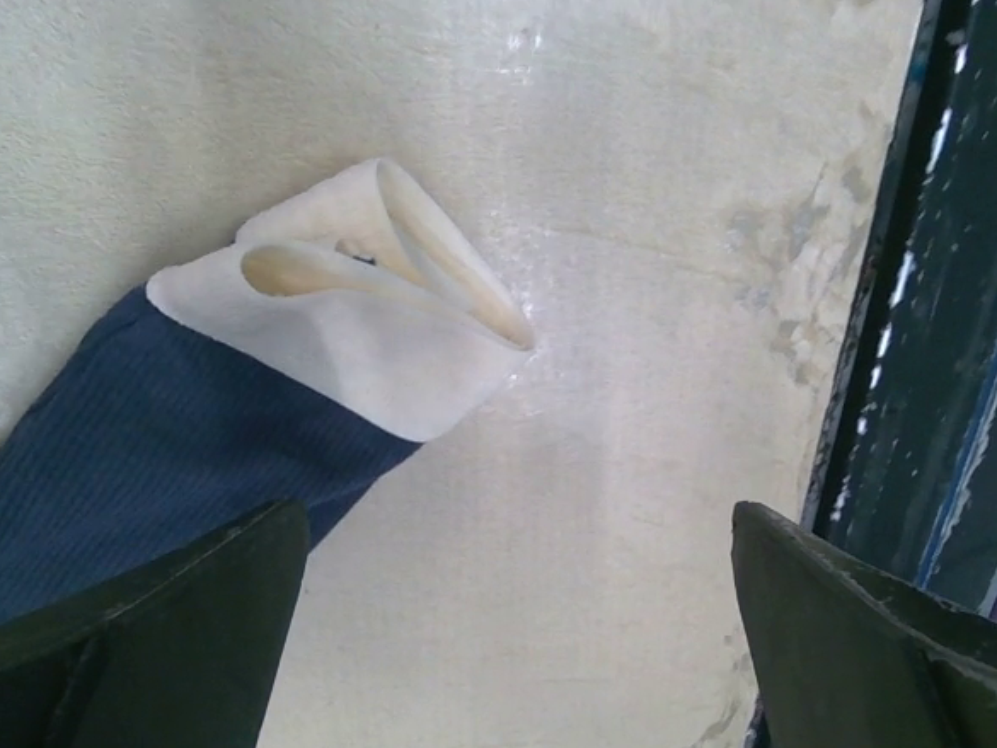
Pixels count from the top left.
**For the next grasp on the navy fabric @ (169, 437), shift left or shift right?**
Left.

**Along the line the hand is pointing, how far ahead of the fingertips does the navy fabric lie?**
About 1.9 cm.

